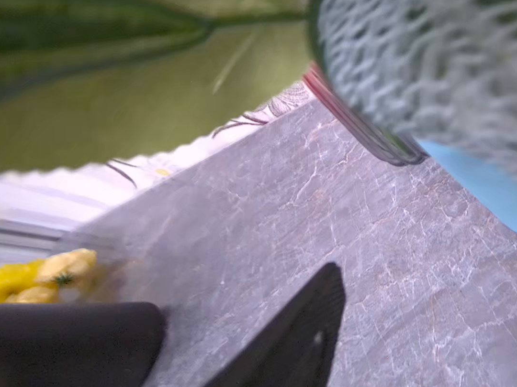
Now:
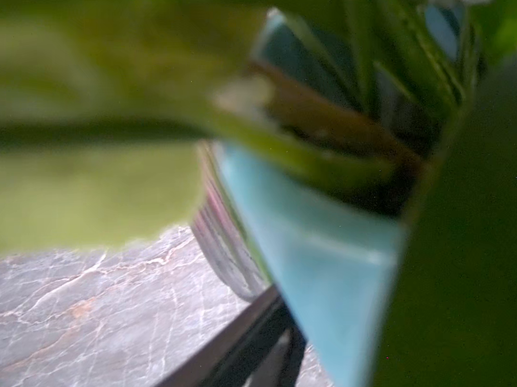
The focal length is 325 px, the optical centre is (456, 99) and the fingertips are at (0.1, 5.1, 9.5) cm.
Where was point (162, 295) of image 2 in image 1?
[352, 177]
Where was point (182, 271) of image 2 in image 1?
[357, 163]
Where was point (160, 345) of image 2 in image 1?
[362, 200]
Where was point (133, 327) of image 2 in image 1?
[345, 195]
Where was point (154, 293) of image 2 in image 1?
[348, 177]
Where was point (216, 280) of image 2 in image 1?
[376, 162]
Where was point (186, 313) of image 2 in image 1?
[368, 182]
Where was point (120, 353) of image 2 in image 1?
[345, 208]
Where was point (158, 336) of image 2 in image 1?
[359, 196]
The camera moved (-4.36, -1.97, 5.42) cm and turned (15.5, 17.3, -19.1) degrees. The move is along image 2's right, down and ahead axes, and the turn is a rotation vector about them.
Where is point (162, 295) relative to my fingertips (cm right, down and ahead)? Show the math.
Same point in image 1: (352, 177)
Lens distortion: small, but non-square pixels can throw off triangulation
Depth ≈ 23.1 cm
Right of the camera ≈ -21.1 cm
Down from the camera ≈ 13.1 cm
From the fingertips = (right, down, depth) - fingertips = (-21.1, 13.1, 23.1) - (0.1, 5.1, 9.5) = (-21.2, 8.0, 13.6) cm
Between the fingers? no
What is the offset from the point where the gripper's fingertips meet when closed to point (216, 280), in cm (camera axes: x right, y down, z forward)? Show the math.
Same point in image 1: (376, 162)
Lens distortion: small, but non-square pixels can throw off triangulation
Depth ≈ 23.8 cm
Right of the camera ≈ -17.7 cm
Down from the camera ≈ 12.5 cm
From the fingertips = (right, down, depth) - fingertips = (-17.7, 12.5, 23.8) - (0.1, 5.1, 9.5) = (-17.8, 7.4, 14.3) cm
Between the fingers? no
